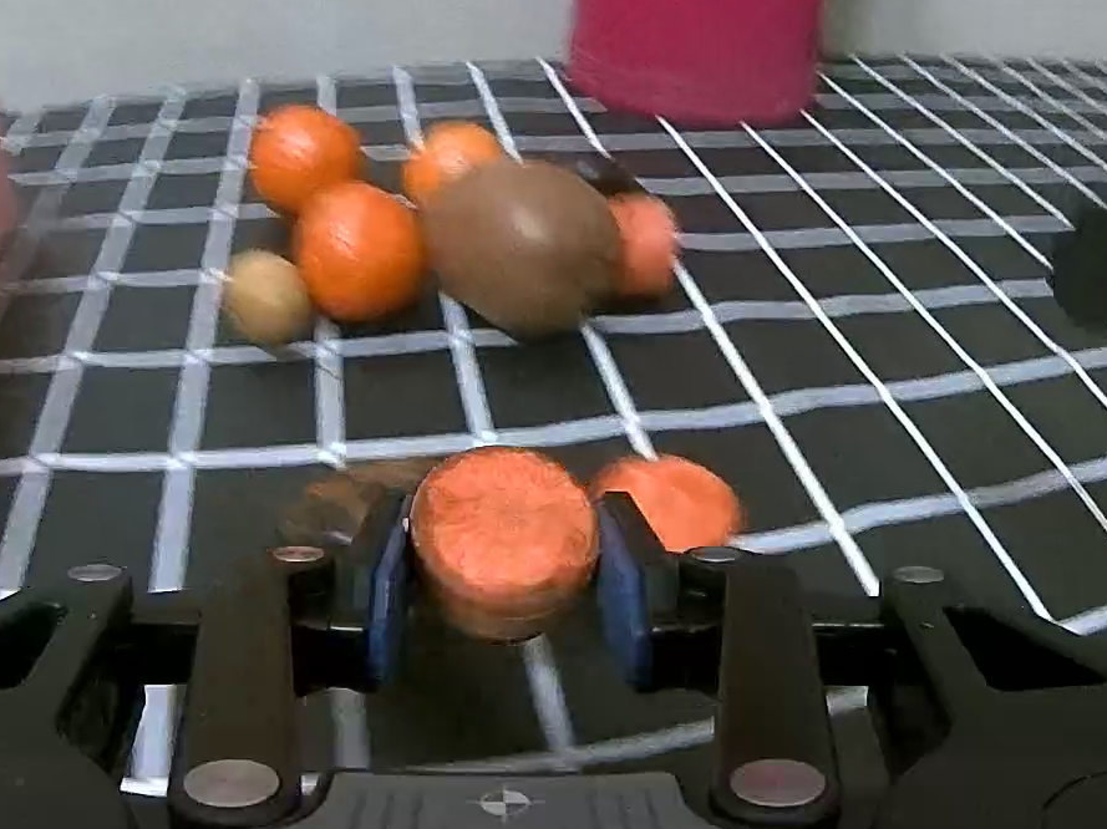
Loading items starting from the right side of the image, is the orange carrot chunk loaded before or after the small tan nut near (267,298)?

before

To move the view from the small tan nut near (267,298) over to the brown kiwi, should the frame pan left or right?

right

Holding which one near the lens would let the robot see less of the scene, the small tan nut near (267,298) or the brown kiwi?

the brown kiwi

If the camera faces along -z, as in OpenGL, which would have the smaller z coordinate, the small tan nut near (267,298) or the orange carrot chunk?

the small tan nut

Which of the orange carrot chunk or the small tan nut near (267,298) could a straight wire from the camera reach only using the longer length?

the small tan nut

